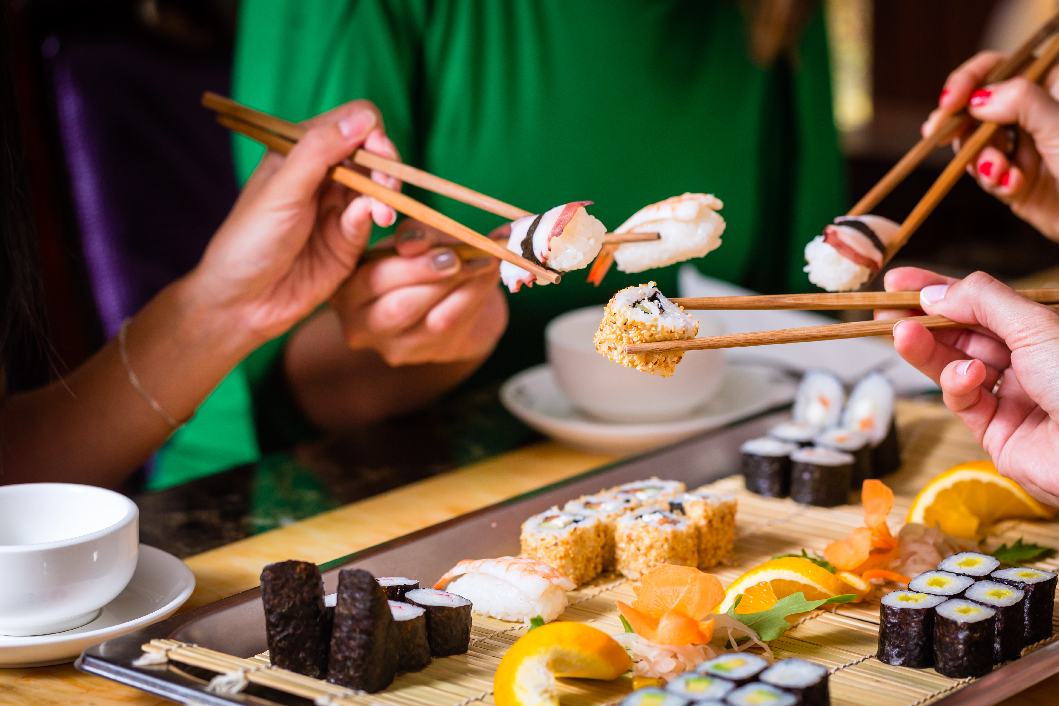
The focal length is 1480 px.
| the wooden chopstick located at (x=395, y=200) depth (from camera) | 70.4cm |
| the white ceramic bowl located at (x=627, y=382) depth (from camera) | 87.0cm |
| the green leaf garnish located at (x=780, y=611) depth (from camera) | 63.0cm |
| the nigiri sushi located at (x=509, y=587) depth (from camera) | 65.4cm |
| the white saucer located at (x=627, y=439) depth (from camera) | 86.2cm |
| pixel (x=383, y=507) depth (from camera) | 80.9cm |
